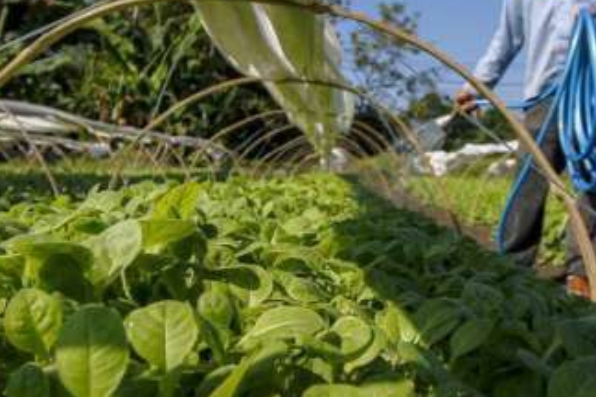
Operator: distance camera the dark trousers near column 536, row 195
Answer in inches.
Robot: 113.3in from the camera.
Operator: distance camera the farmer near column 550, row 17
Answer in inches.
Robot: 117.5in from the camera.
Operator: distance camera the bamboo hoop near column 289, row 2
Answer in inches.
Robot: 56.2in from the camera.
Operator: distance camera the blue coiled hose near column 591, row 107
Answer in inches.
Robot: 93.8in from the camera.
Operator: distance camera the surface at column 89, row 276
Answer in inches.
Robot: 39.8in from the camera.
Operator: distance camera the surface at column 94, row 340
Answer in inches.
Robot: 33.2in from the camera.
